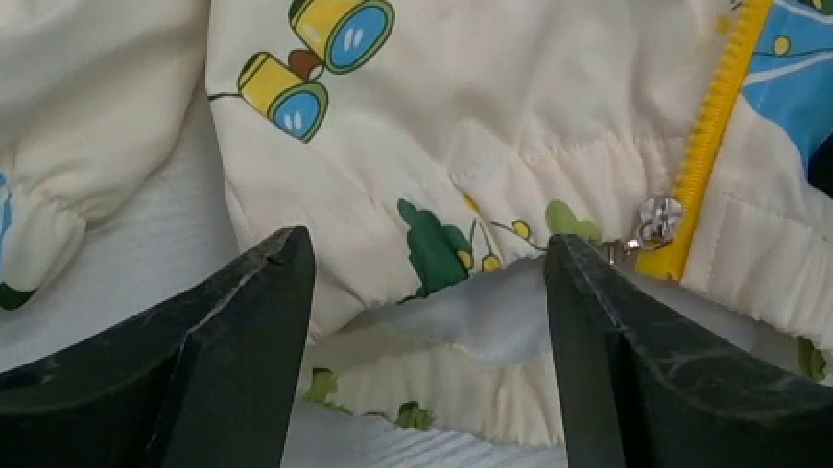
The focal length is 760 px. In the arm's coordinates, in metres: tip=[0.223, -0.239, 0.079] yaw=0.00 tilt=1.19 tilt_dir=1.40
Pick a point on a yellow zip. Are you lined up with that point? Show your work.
Yellow zip: pixel (734, 71)
Going straight down, the gripper lands at: (396, 261)
Offset right in the image ≈ 0.079 m
Offset up in the image ≈ 0.049 m
Image right, in the arm's axes = (cos(yaw), sin(yaw)) = (cos(0.00), sin(0.00)) = (1.000, 0.000)
Image up, in the arm's axes = (-sin(yaw), cos(yaw)) = (0.000, 1.000)
Move = offset right · image right + offset up · image up = 0.079 · (1.000, 0.000) + 0.049 · (0.000, 1.000) = (0.079, 0.049) m
Goal = tip + move = (0.223, -0.239) + (0.079, 0.049) = (0.302, -0.190) m
Length of the move = √(0.079² + 0.049²) = 0.093 m
Lined up (within 0.02 m)? 0.093 ≥ 0.02, so no
